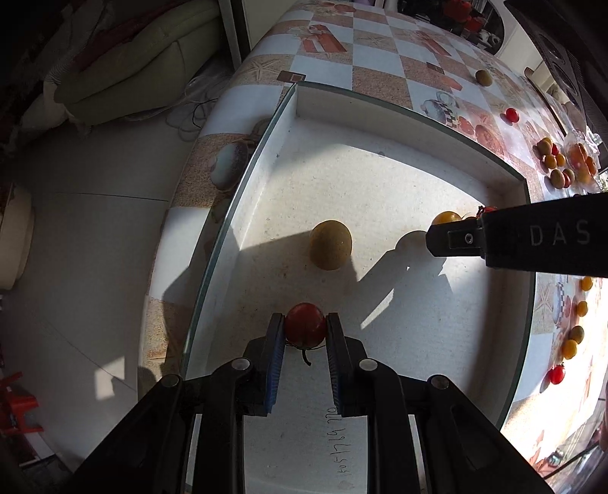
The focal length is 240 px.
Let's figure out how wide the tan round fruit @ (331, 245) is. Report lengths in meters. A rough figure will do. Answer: The tan round fruit @ (331, 245): about 0.02 meters.
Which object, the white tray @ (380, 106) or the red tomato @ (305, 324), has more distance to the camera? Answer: The white tray, it's more distant.
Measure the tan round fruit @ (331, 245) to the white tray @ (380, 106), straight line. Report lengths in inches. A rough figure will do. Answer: It's about 4 inches.
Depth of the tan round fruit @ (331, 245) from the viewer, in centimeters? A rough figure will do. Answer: Somewhere near 12 centimeters.
